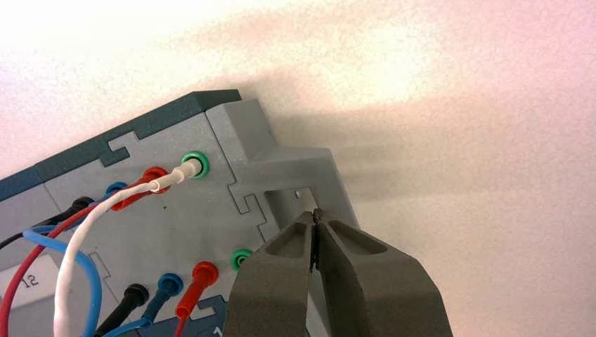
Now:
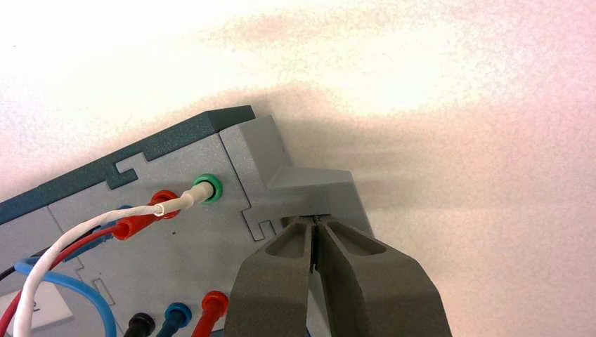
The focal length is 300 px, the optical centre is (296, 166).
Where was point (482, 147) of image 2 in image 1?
[426, 69]
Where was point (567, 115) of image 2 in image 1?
[501, 33]
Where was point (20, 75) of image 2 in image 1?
out of view
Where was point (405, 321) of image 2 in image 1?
on the gripper
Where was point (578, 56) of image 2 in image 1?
out of view
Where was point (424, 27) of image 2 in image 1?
out of view
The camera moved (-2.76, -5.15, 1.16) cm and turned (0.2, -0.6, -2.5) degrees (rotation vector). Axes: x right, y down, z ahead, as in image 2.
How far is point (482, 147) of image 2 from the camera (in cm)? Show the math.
Match in image 1: (426, 69)
Lens distortion: small
Without the rotation = (426, 69) rotated by (-0.2, 0.6, 2.5) degrees = (434, 76)
Disparity in y = 76 − 147 = -71 px
Pixels from centre = 76 − 166 = -90 px
Depth = (focal length × move down − pixels from centre × move ahead) / disparity = (300 × (-5.15) − (-90) × 1.16) / (-71) = (-1545 − (-104.4)) / (-71) = -1440.6 / (-71) = 20.3 cm
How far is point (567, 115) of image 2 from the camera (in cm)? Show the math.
Match in image 1: (501, 33)
Lens distortion: small
Without the rotation = (501, 33) rotated by (-0.2, 0.6, 2.5) degrees = (511, 42)
Disparity in y = 42 − 115 = -73 px
Pixels from centre = 42 − 166 = -124 px
Depth = (focal length × move down − pixels from centre × move ahead) / disparity = (300 × (-5.15) − (-124) × 1.16) / (-73) = (-1545 − (-143.84)) / (-73) = -1401.16 / (-73) = 19.2 cm
